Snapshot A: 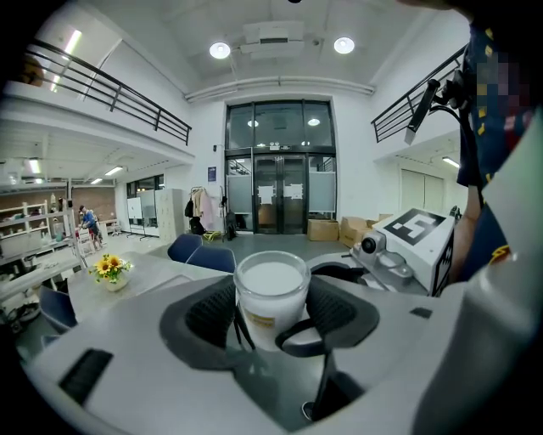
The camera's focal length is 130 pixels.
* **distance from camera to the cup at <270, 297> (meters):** 0.07
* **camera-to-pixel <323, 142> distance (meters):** 3.67
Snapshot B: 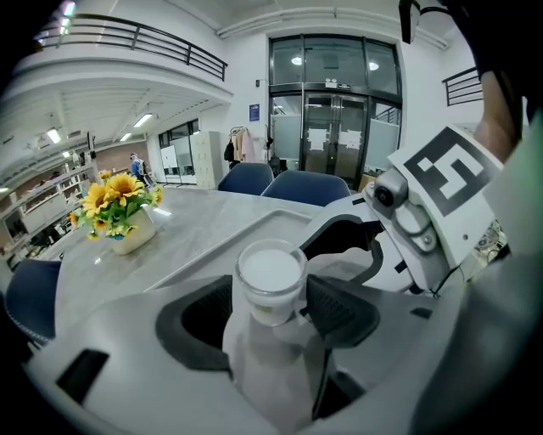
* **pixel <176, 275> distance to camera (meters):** 0.15
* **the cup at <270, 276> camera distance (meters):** 0.09
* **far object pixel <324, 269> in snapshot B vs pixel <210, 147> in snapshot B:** pixel <210, 147> in snapshot B
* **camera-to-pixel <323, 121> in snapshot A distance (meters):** 3.59
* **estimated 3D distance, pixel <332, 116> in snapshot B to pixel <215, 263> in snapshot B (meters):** 3.91
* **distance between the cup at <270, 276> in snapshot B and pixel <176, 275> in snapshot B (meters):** 0.16
